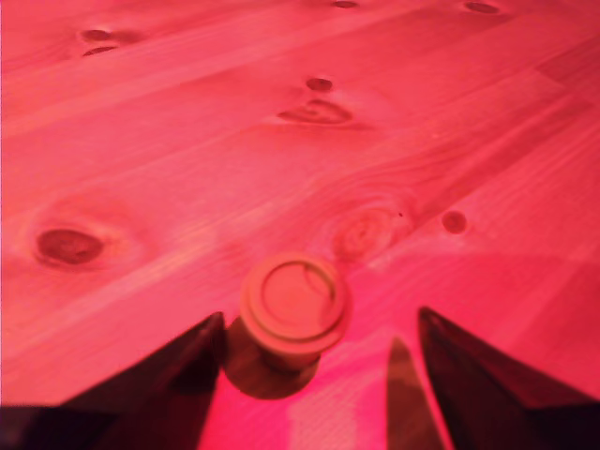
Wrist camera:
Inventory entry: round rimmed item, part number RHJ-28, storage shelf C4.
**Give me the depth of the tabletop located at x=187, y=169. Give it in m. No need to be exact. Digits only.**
0.18

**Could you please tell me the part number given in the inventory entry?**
RHJ-28

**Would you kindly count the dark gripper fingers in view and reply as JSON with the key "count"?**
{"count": 2}

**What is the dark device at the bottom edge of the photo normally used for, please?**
Grasping and holding objects

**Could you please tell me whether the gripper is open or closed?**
The gripper is open.

